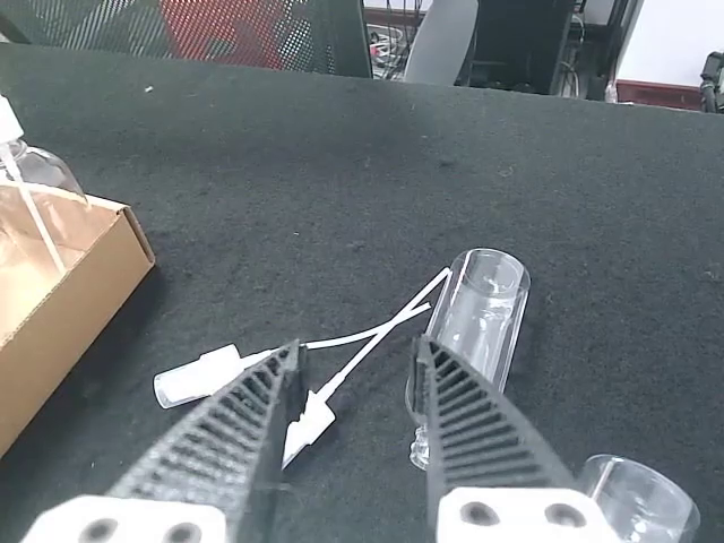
Relative to the camera, the spot at pixel (649, 363) sits at a depth of 26.9cm.
The vector from the spot at pixel (597, 394) to the spot at pixel (147, 398) has a length of 23.8cm.
Comparing how far the spot at pixel (465, 67) and the spot at pixel (147, 398) are from the camera, the nearer is the spot at pixel (147, 398).
The actual distance between the spot at pixel (649, 363) and the spot at pixel (167, 75) is close to 46.3cm.
The distance between the lens and the spot at pixel (301, 300) is 31.4cm.
The distance between the lens and the spot at pixel (167, 75) is 49.1cm.
